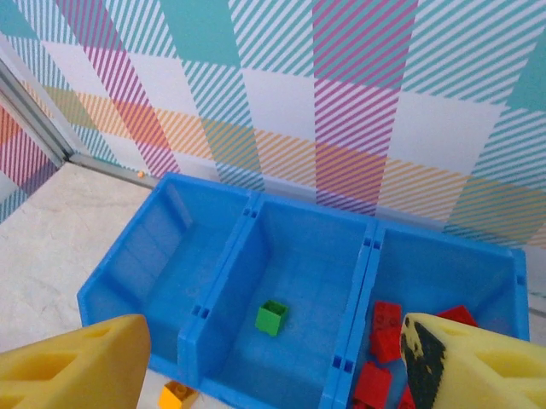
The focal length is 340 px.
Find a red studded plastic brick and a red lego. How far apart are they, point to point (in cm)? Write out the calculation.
Red studded plastic brick: at (386, 340), depth ≈ 37.5 cm
Red lego: at (372, 388), depth ≈ 36.0 cm
Offset in the image plane ≈ 5.0 cm
Depth offset = 37.5 - 36.0 = 1.5 cm
Distance = √(offset in the image plane² + depth offset²) = √(5.0² + 1.5²) = 5.2 cm
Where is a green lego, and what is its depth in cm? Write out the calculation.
Pixel: (271, 313)
Edge pixels: (264, 330), (278, 302)
Size in pixels = √((278 - 264)² + (330 - 302)²) = 31 px
True size ≈ 4.1 cm
Depth = focal length × true size / size in pixels = 340 × 4.1 / 31 = 45.0 cm
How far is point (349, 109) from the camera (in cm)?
36.0
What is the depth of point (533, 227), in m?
0.369
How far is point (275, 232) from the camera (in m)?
0.480
